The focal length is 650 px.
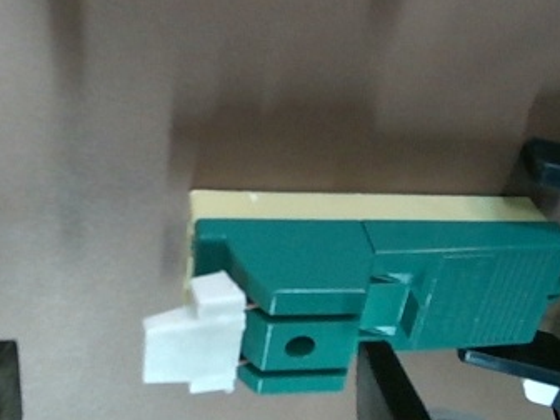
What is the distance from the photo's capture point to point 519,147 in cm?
21.8

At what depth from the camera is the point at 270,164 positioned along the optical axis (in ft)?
0.665

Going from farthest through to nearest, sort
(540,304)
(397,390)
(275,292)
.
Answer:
1. (540,304)
2. (275,292)
3. (397,390)

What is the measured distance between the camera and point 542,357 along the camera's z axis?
243 mm

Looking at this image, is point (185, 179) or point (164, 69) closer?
point (164, 69)

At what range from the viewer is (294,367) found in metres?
0.184

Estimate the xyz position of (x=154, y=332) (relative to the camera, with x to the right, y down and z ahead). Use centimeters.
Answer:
(-3.3, 3.2, 17.0)

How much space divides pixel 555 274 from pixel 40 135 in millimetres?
165

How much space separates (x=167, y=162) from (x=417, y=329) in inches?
3.66

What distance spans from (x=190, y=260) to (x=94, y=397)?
90 mm

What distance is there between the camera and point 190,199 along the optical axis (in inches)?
7.82

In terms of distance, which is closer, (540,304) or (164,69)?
(164,69)

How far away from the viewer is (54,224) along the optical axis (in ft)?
0.657

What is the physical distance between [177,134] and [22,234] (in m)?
0.060

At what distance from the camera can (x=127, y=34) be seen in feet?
0.560

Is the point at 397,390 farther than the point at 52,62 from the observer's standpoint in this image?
No

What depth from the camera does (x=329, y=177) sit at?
210 millimetres

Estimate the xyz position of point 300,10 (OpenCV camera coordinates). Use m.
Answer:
(0.006, -0.056, 0.176)

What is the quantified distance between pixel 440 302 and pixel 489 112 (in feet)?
0.202

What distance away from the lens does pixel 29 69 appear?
0.171m

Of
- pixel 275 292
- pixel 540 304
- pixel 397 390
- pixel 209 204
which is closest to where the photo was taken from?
pixel 397 390

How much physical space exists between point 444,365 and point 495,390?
0.033 meters

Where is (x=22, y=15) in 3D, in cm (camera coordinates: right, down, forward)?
(-6.8, -5.1, 16.2)
